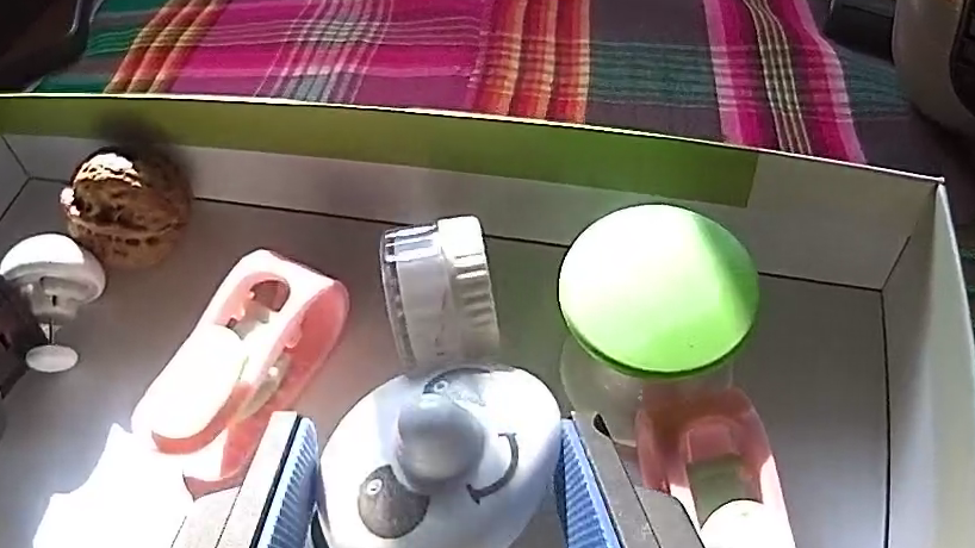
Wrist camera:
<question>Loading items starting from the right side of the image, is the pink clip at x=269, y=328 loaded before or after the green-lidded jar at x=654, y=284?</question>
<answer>after</answer>
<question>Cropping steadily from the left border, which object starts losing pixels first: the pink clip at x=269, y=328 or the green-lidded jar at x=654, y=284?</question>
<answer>the pink clip</answer>
